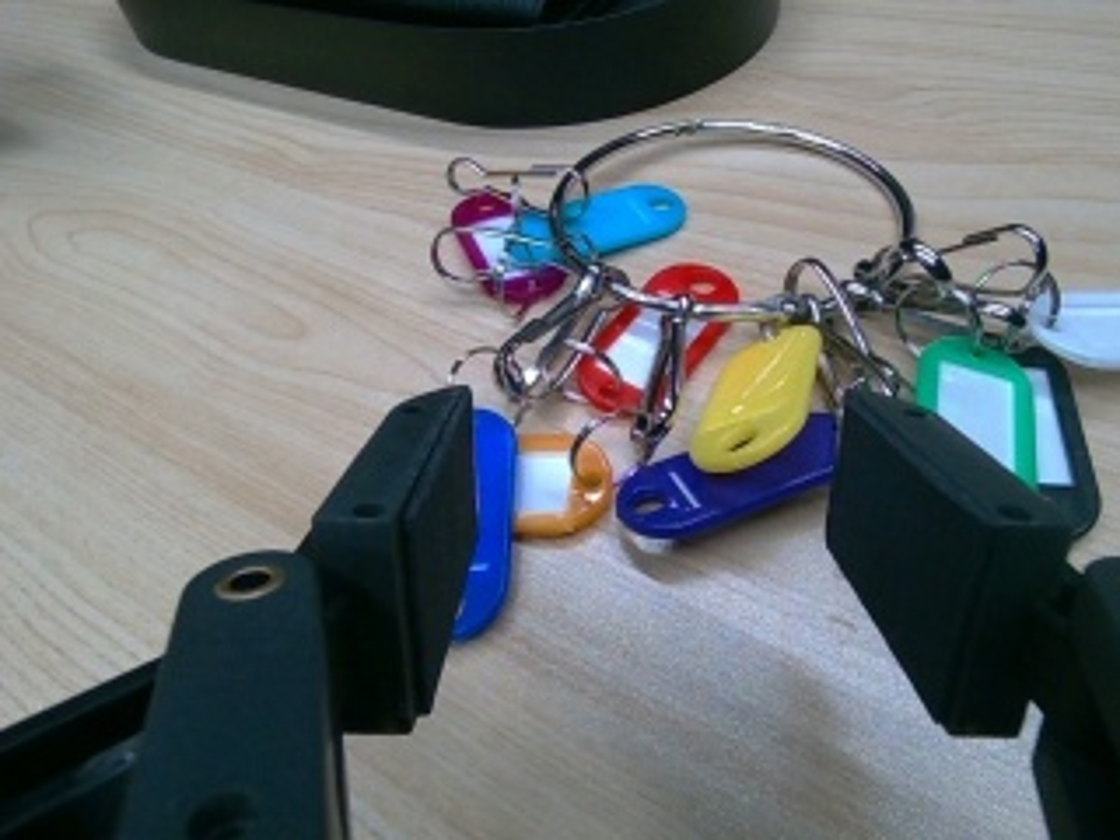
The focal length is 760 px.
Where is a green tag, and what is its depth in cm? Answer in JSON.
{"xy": [974, 379], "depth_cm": 14.2}
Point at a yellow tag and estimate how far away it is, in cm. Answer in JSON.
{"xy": [757, 411], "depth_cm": 13.3}
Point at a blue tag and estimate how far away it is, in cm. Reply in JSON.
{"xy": [495, 439], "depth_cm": 14.8}
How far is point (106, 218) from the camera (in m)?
0.230
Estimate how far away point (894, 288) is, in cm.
15.5
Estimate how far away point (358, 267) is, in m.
0.200
